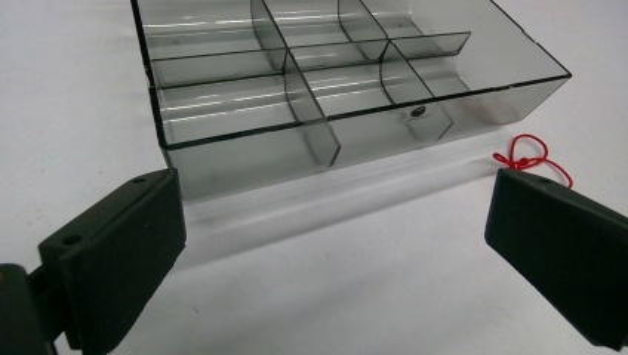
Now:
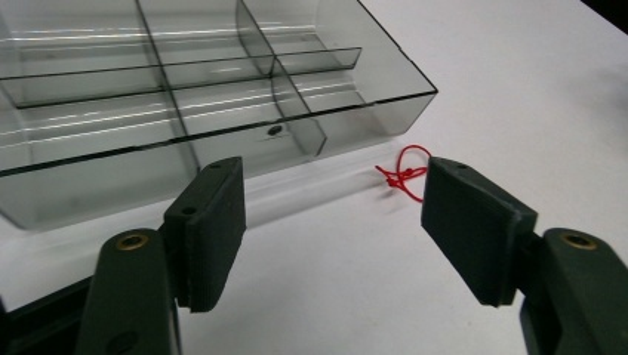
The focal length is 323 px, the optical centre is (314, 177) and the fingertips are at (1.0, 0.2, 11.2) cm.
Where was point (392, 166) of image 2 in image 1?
[506, 155]
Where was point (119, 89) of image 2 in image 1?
[244, 71]
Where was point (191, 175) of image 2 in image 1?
[315, 157]
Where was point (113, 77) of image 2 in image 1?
[239, 60]
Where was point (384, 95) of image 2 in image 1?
[498, 81]
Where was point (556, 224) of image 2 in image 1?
out of view
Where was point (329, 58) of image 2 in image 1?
[430, 44]
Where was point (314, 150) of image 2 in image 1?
[435, 135]
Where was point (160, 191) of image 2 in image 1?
[288, 171]
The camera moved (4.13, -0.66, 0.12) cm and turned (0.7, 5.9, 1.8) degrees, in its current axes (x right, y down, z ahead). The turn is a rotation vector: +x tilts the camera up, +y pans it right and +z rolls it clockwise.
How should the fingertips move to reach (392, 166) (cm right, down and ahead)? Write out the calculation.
In image 1: (506, 155)
Lens distortion: small
Corrected for the turn = (506, 155) rotated by (-0.7, -5.9, -1.8) degrees = (463, 155)
Shift in x = 463 - 392 = 71 px
Pixels from centre = 463 - 314 = 149 px
Depth = (focal length × move right - pixels from centre × move ahead) / shift = (323 × 4.13 - 149 × 0.12) / 71 = (1333.99 - 17.88) / 71 = 1316.11 / 71 = 18.5 cm
Right of the camera = (x - centre x) × depth / focal length = (392 - 314) × 18.5 / 323 = 4.5 cm
Down from the camera = (y - centre y) × depth / focal length = (166 - 177) × 18.5 / 323 = -0.6 cm
Offset = (right, down, depth) - fingertips = (4.5, -0.6, 18.5) - (1.0, 0.2, 11.2) = (3.5, -0.8, 7.3) cm
Between the fingers? no
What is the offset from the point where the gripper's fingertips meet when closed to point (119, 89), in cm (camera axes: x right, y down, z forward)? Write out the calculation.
In image 1: (244, 71)
Lens distortion: small
Corrected for the turn = (244, 71) rotated by (-0.7, -5.9, -1.8) degrees = (205, 75)
Shift in x = 205 - 119 = 86 px
Pixels from centre = 205 - 314 = -109 px
Depth = (focal length × move right - pixels from centre × move ahead) / shift = (323 × 4.13 - (-109) × 0.12) / 86 = (1333.99 - (-13.08)) / 86 = 1347.07 / 86 = 15.7 cm
Right of the camera = (x - centre x) × depth / focal length = (119 - 314) × 15.7 / 323 = -9.5 cm
Down from the camera = (y - centre y) × depth / focal length = (89 - 177) × 15.7 / 323 = -4.3 cm
Offset = (right, down, depth) - fingertips = (-9.5, -4.3, 15.7) - (1.0, 0.2, 11.2) = (-10.5, -4.5, 4.5) cm
Between the fingers? no
